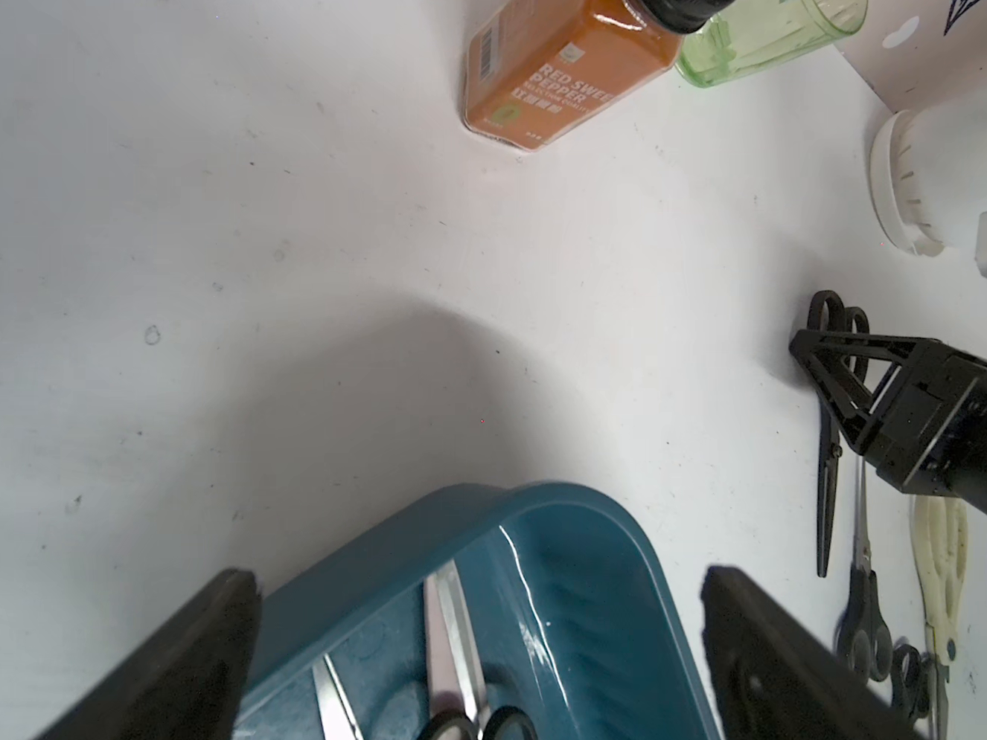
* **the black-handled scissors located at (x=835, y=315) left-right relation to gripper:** right
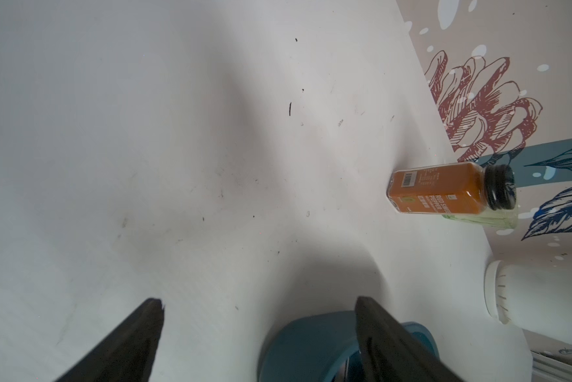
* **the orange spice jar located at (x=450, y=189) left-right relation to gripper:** right
